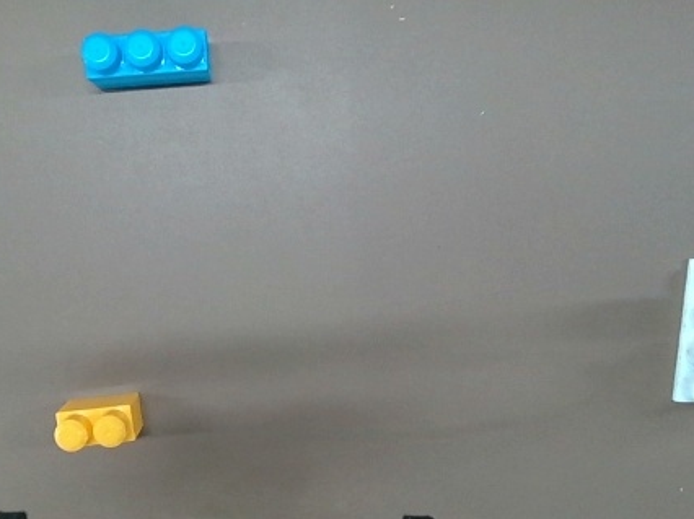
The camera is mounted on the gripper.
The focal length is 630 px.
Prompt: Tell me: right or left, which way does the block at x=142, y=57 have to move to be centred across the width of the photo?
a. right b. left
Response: a

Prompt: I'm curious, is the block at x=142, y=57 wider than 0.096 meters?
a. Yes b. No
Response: b

